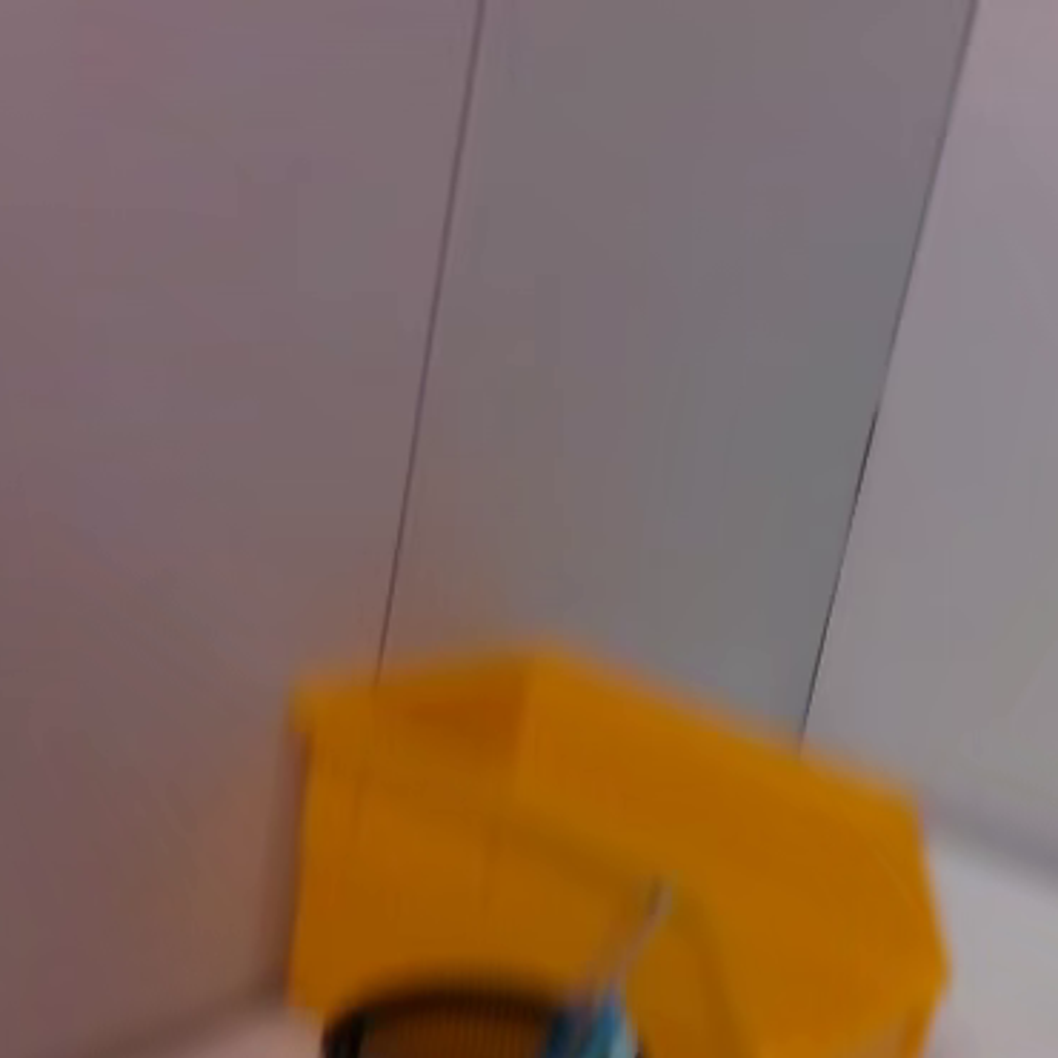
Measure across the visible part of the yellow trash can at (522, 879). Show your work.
Physical size ≈ 24.5 cm
Edges: (307, 787), (919, 1050)
Size in pixels = √((919 − 307)² + (1050 − 787)²) = 666 px
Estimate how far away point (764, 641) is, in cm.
96.2
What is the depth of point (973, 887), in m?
1.01
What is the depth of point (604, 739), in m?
0.71
